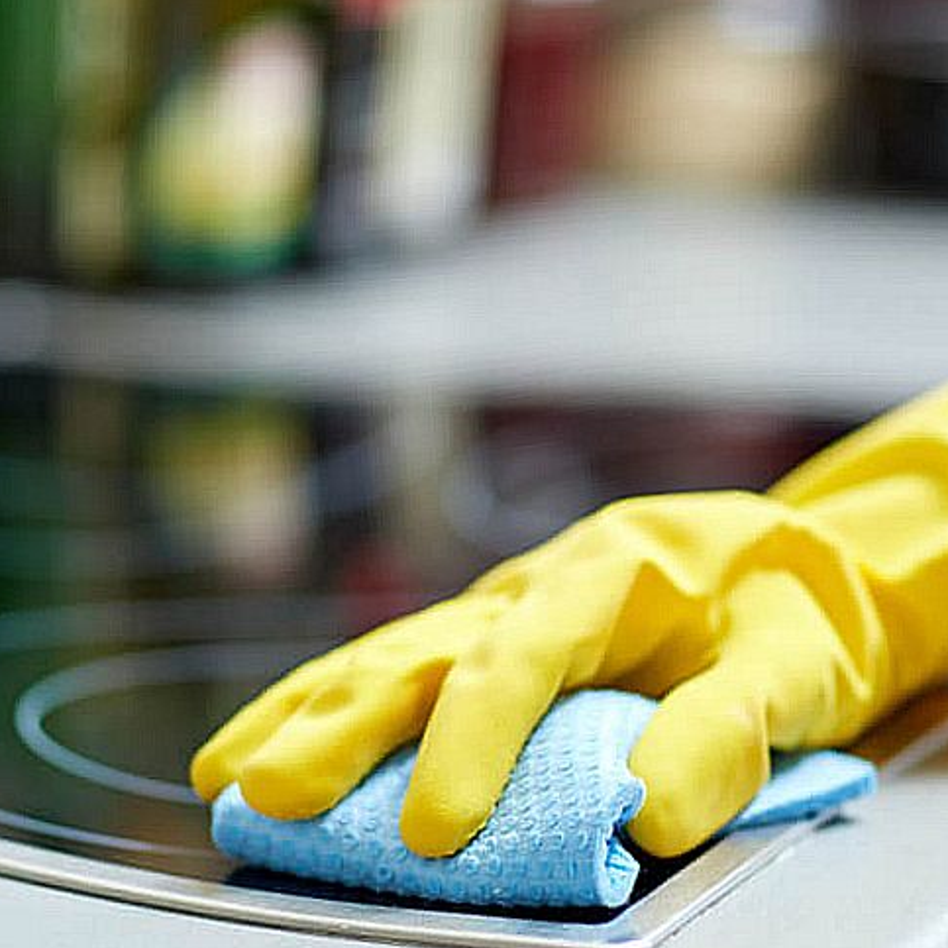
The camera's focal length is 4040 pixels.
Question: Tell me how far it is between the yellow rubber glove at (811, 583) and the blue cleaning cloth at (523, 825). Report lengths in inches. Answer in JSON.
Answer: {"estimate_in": 5.4}

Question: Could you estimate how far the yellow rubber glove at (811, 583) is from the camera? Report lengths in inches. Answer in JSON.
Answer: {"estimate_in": 39.8}

